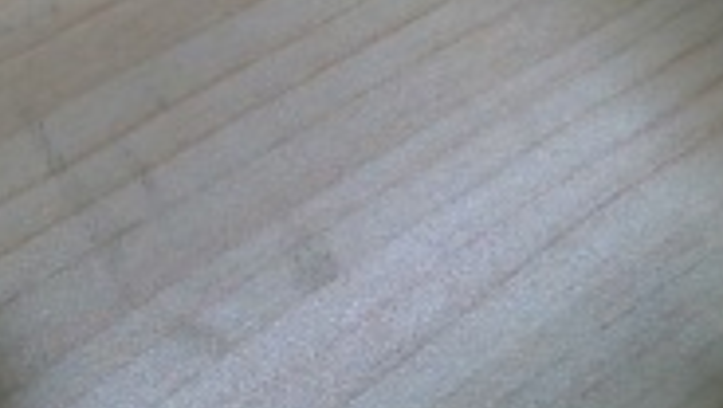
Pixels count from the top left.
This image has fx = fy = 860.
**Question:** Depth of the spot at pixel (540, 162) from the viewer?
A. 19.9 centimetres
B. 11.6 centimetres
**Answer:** B.

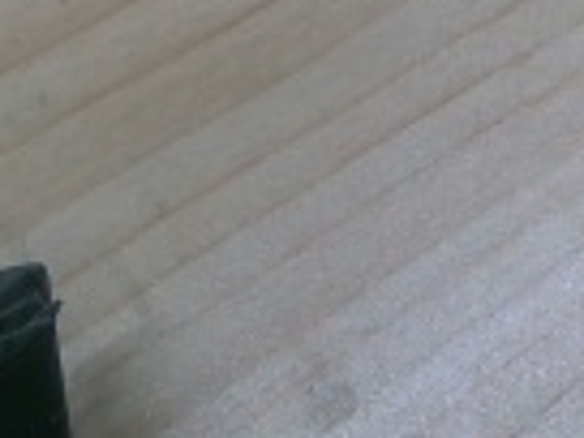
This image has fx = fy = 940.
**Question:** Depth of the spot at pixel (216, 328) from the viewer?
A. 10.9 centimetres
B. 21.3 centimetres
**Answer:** A.

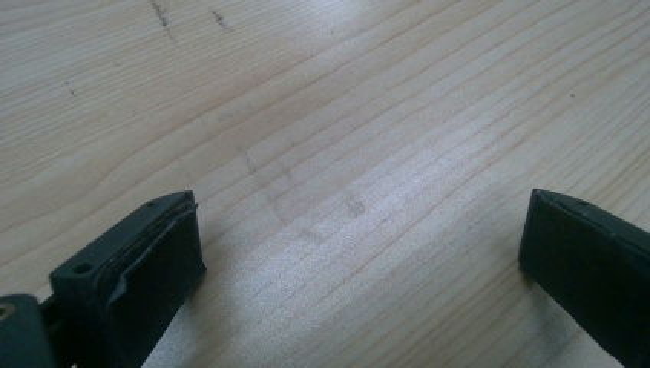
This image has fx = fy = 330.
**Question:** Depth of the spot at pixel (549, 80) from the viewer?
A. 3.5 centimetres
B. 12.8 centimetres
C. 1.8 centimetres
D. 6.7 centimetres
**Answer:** B.

